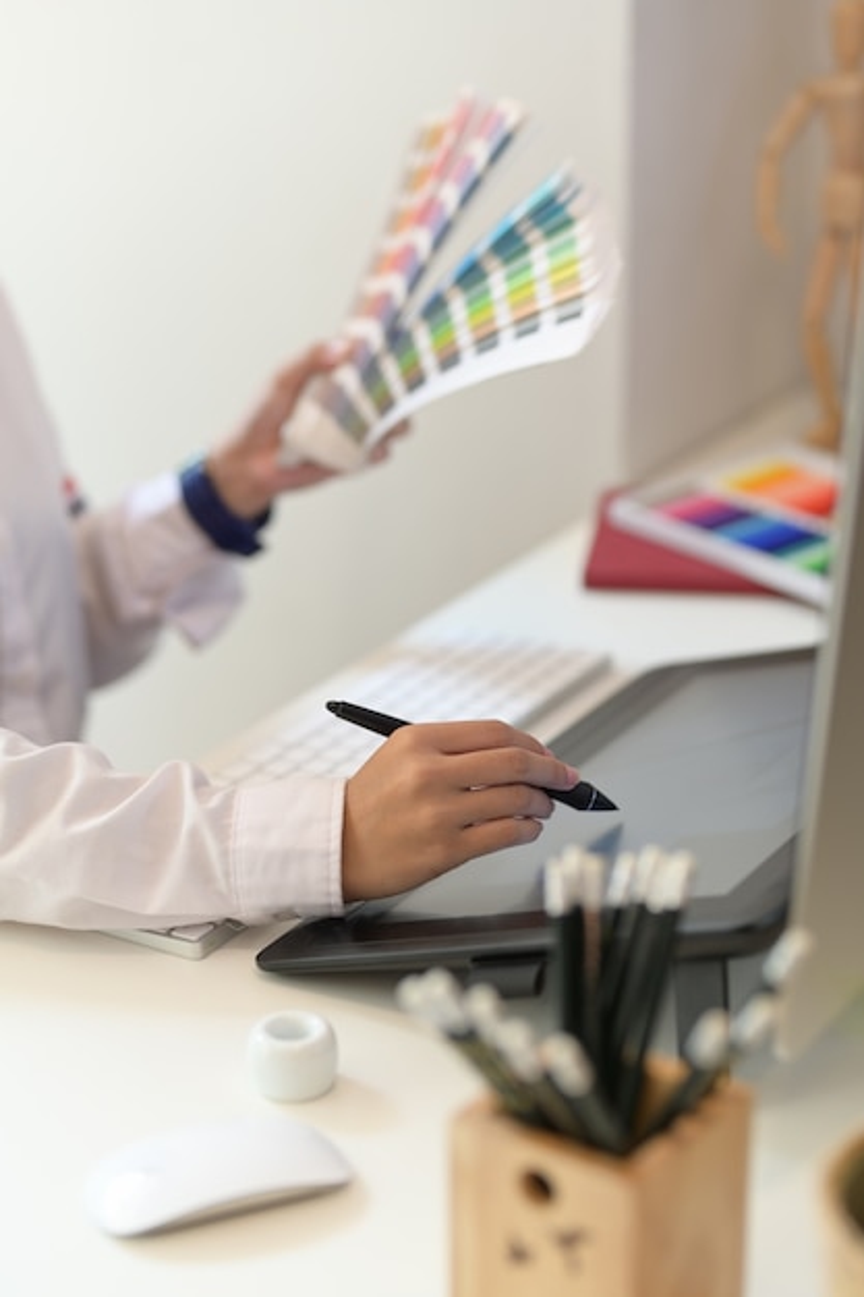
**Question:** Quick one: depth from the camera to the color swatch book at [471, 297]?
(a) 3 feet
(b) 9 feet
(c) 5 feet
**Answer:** (c) 5 feet

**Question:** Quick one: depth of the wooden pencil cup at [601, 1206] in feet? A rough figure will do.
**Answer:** 3 feet.

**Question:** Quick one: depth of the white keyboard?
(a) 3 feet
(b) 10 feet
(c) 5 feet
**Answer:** (c) 5 feet

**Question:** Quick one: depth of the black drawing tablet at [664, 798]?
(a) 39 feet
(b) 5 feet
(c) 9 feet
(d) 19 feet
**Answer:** (b) 5 feet

